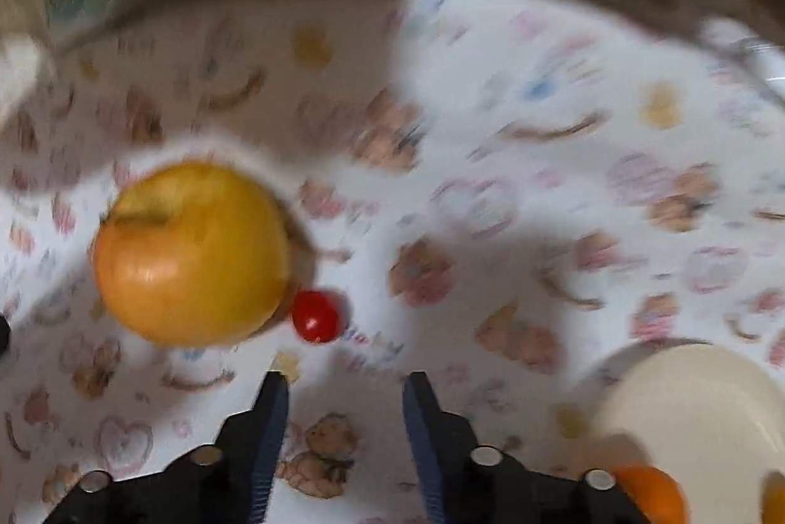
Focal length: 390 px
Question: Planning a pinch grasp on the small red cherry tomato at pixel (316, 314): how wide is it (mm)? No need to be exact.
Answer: 23 mm.

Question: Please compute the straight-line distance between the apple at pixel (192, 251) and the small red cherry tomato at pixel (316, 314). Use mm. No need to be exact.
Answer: 65 mm.

